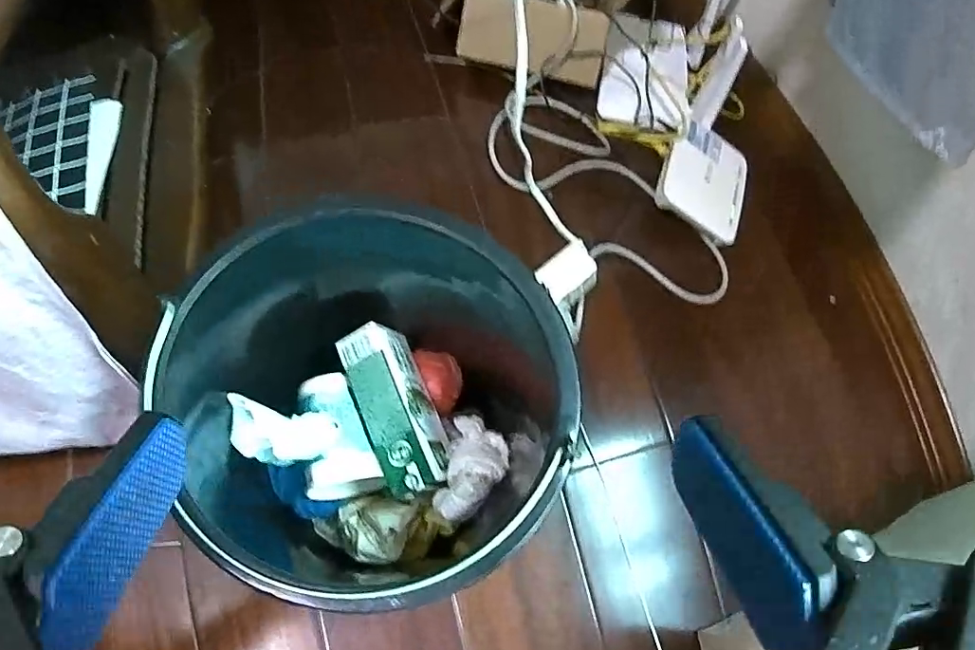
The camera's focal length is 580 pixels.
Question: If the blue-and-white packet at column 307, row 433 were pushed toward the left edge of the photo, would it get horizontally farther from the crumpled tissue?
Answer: yes

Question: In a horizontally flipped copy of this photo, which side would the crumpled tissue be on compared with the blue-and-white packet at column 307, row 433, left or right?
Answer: left

